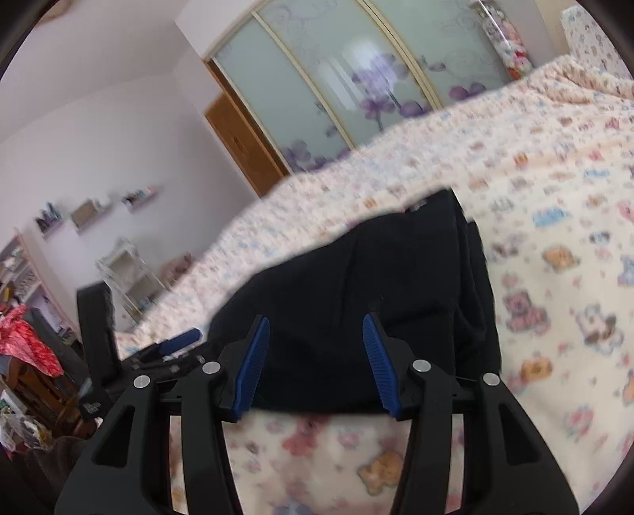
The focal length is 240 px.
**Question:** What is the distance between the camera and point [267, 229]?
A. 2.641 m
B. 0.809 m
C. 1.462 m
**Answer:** B

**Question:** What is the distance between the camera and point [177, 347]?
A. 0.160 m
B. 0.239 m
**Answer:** B

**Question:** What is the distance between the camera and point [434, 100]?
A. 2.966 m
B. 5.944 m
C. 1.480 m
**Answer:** C

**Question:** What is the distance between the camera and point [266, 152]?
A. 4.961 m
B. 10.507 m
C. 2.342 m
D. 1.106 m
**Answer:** C

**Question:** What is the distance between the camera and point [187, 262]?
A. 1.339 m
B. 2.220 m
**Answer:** B

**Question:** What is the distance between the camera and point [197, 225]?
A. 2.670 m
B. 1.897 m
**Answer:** A

